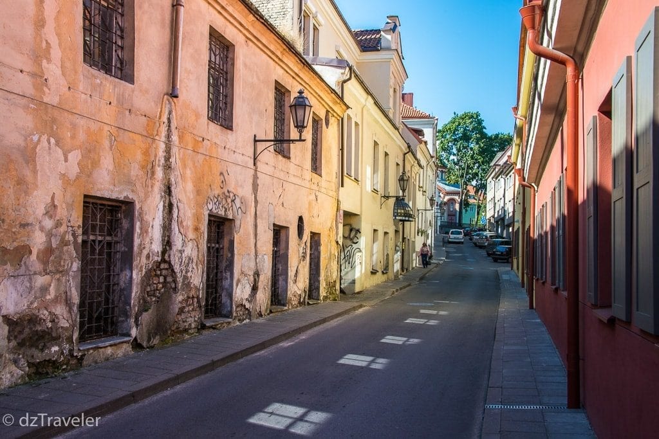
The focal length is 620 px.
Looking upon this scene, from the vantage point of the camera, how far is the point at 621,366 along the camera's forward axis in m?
4.02

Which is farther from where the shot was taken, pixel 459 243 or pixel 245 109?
pixel 459 243

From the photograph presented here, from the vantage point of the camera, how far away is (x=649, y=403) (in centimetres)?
321

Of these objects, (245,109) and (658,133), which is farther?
(245,109)

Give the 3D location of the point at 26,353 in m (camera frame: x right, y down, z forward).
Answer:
(-3.16, 1.40, 6.42)

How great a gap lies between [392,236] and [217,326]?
1918cm

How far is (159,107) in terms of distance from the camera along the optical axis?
905 centimetres

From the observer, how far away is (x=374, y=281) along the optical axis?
24.9 meters

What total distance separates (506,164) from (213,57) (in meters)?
41.5

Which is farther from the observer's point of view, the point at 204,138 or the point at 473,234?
the point at 473,234

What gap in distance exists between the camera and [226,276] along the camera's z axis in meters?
11.6

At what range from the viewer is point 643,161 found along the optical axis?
331 centimetres

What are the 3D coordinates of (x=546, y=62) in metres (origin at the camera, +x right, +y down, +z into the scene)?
(2.50, -1.82, 7.09)

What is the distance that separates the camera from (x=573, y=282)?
633cm

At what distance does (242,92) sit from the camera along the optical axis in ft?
39.4

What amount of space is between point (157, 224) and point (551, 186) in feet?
23.2

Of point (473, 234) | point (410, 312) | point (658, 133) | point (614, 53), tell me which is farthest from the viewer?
point (473, 234)

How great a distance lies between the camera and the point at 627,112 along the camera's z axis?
3699 mm

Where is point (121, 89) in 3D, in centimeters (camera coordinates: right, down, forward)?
(-275, -173, 814)

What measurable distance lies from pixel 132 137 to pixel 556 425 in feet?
20.5

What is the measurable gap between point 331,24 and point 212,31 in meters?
13.2

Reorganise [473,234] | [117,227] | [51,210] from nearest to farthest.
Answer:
[51,210]
[117,227]
[473,234]

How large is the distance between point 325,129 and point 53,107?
11.2 metres
